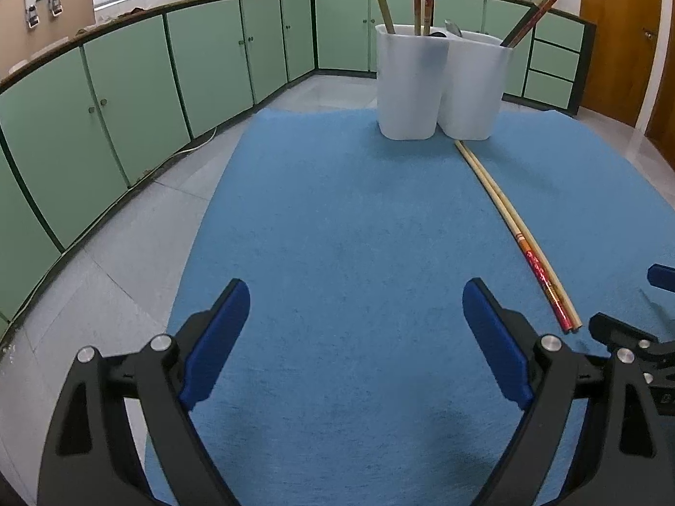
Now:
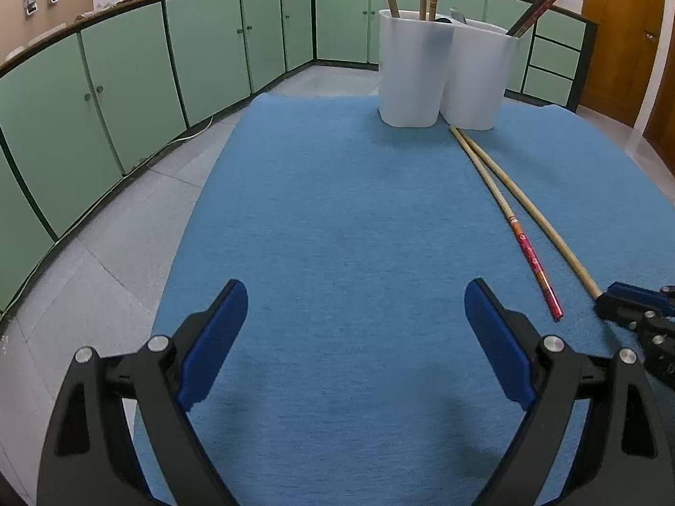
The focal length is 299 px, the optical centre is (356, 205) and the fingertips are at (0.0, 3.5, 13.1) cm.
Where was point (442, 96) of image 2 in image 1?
[439, 108]
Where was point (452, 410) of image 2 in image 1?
[445, 412]
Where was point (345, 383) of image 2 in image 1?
[345, 388]
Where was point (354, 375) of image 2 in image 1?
[354, 381]
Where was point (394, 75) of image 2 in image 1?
[391, 90]
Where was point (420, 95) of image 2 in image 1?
[416, 108]
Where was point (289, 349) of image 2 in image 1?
[291, 356]
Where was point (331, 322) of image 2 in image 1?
[332, 331]
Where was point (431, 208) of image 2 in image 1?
[427, 220]
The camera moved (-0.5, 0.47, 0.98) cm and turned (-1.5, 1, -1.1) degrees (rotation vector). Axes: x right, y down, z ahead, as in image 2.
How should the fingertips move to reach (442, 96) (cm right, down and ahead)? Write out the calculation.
Same point in image 1: (439, 108)
Lens distortion: small
With the camera's turn undone = (439, 108) rotated by (1.5, -1, 1.1) degrees = (436, 101)
Disparity in x = 436 - 442 = -6 px, too small to triangulate
Estimated depth: about 31.7 cm
Right of the camera: about 9.9 cm
Down from the camera: about -12.5 cm
From the fingertips = (right, down, depth) - fingertips = (9.9, -12.5, 31.7) - (0.0, 3.5, 13.1) = (9.9, -16.0, 18.6) cm
Between the fingers? no
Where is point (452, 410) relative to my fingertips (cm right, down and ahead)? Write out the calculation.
Same point in image 1: (445, 412)
Lens distortion: too large to triangulate
Estimated depth: about 11.4 cm
Right of the camera: about 4.7 cm
Down from the camera: about 10.0 cm
From the fingertips = (right, down, depth) - fingertips = (4.7, 10.0, 11.4) - (0.0, 3.5, 13.1) = (4.7, 6.5, -1.7) cm
Between the fingers? no
